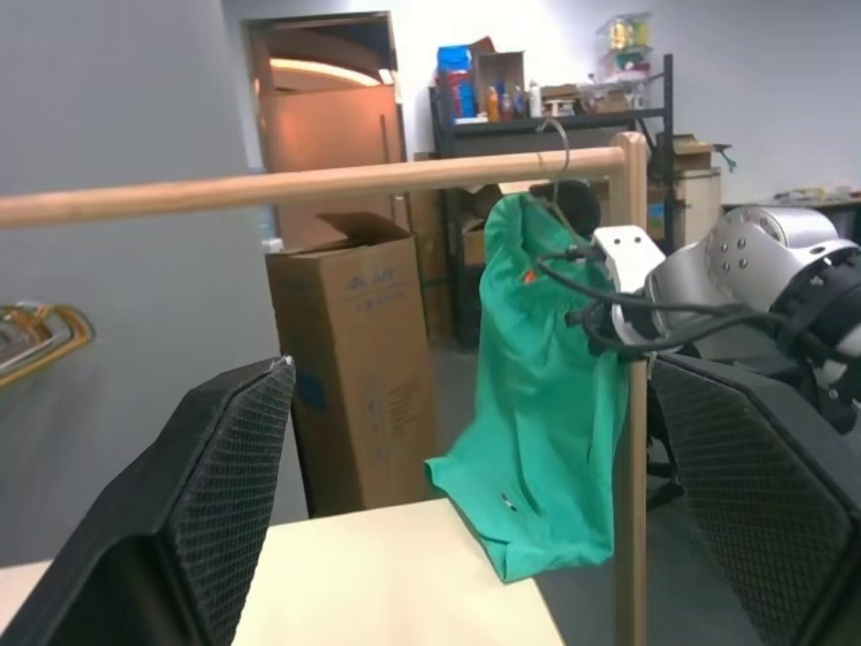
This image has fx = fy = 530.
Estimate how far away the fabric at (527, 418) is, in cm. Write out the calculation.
True span ~ 29.3 cm
Edges: (512, 580), (548, 211)
Span in pixels = sqrt((548 - 512)**2 + (580 - 211)**2) = 371 px
Distance = focal length * true span / span in pixels = 530 * 29.3 / 371 = 41.9 cm
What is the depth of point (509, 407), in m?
0.475
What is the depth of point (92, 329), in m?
0.566
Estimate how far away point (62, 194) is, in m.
0.462
